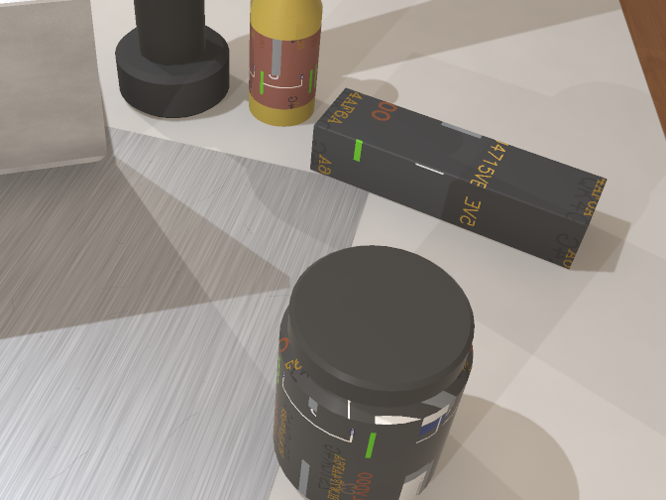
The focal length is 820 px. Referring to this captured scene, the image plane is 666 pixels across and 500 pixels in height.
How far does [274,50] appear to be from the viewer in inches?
20.84

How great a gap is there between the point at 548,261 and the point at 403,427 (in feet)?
0.719

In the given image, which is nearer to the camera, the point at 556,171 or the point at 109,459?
the point at 109,459

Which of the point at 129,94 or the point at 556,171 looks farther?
the point at 129,94

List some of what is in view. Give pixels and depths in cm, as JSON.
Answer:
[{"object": "jar", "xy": [370, 374], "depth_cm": 30.9}, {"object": "box", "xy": [457, 176], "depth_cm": 49.4}]

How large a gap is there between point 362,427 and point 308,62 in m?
0.296

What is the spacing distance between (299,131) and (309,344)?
28.2cm

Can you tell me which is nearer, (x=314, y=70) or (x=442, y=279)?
(x=442, y=279)

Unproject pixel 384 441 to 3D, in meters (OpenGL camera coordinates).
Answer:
(0.020, -0.076, -0.328)

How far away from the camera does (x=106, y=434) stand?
0.398 meters

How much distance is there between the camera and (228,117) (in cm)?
57.6

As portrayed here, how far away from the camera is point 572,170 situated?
0.507 meters

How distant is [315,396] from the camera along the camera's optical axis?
32.3cm

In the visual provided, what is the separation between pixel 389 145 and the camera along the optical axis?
0.509m

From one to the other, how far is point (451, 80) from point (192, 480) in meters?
0.373

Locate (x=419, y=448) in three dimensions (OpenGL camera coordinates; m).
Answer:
(0.036, -0.082, -0.342)

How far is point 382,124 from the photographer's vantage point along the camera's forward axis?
52.3 centimetres

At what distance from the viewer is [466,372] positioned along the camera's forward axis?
0.337m
